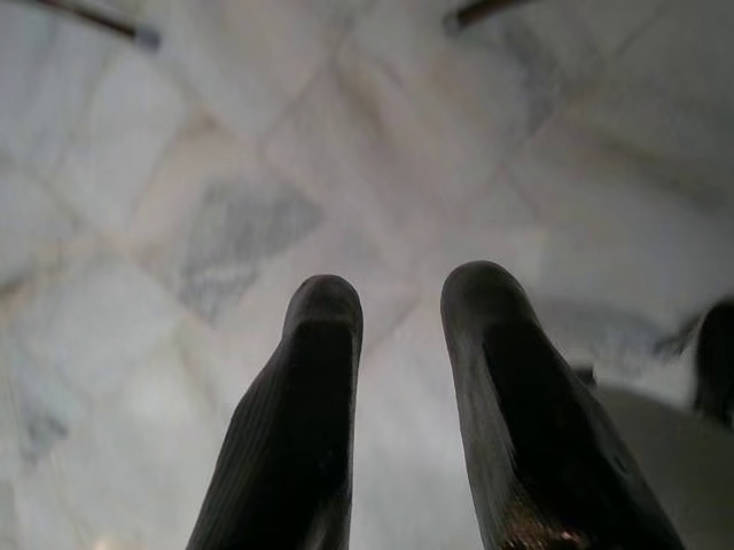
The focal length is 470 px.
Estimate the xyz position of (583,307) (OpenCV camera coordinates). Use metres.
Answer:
(0.286, 0.043, 0.626)

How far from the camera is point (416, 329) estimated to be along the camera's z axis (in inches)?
26.21

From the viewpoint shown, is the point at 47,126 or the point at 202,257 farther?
the point at 47,126

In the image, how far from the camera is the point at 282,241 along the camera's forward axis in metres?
0.691

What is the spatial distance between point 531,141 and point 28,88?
2.768 feet

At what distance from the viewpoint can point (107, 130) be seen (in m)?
0.777

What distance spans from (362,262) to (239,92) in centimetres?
31.6

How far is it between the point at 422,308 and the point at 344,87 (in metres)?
0.333

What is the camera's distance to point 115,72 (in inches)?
30.61

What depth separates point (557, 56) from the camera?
617 millimetres

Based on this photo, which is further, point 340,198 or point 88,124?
point 88,124

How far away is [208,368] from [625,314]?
607 mm

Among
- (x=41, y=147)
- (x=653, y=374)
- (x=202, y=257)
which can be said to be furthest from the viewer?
(x=41, y=147)

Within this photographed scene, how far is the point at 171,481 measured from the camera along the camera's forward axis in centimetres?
76.4

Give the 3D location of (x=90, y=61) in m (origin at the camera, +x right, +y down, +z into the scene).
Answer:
(-0.472, -0.363, 0.792)

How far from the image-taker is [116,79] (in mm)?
776

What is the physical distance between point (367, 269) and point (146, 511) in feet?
1.819

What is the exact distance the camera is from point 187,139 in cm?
72.2

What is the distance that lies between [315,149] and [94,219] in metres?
0.398

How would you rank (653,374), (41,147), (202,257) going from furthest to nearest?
(41,147) → (202,257) → (653,374)

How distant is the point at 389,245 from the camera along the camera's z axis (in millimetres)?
664

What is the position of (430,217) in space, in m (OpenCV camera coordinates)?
(0.085, -0.081, 0.652)

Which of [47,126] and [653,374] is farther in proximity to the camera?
[47,126]
